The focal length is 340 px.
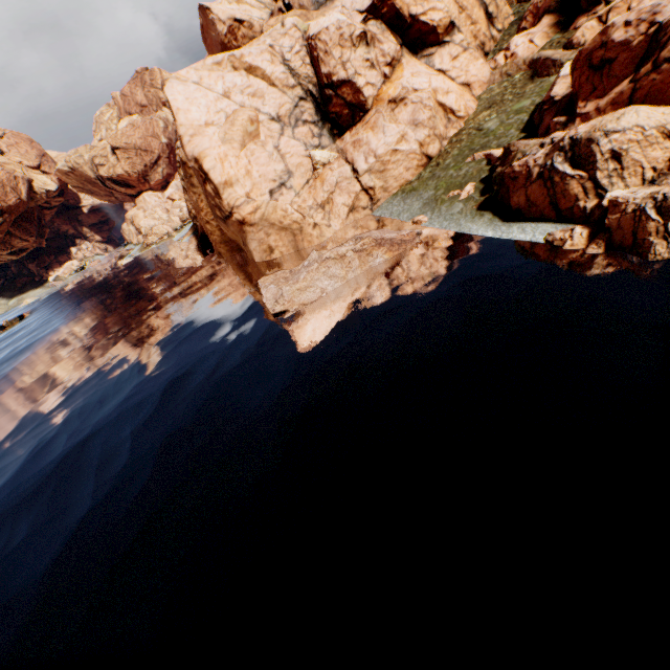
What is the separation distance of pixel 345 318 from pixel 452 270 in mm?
7001

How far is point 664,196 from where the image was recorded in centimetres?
1398

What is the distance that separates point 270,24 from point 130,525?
5590 cm

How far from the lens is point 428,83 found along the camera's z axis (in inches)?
1401

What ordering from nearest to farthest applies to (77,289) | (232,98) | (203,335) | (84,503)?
(84,503)
(203,335)
(232,98)
(77,289)

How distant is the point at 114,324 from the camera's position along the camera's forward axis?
131 ft

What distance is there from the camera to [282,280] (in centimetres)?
2553

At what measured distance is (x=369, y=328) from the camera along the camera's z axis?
18.6 m

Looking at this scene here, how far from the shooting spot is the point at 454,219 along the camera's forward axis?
989 inches

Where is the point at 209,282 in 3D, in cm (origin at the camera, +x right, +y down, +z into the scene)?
(-1435, -607, 3844)

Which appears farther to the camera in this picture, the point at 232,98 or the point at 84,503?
the point at 232,98

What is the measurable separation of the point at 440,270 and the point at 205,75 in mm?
37621

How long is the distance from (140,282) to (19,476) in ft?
131

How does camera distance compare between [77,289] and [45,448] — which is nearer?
[45,448]

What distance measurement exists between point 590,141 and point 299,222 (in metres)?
24.2

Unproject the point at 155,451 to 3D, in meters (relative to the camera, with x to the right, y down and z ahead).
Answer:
(-9.14, 5.94, 17.05)

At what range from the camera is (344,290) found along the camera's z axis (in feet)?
77.0

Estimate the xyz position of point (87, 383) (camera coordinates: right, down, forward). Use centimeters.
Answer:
(-2071, 407, 2802)

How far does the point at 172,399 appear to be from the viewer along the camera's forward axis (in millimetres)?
20594

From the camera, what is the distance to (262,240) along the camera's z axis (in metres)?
36.0

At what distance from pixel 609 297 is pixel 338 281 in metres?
15.5

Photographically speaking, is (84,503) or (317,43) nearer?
(84,503)

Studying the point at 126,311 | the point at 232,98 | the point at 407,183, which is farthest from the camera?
the point at 126,311
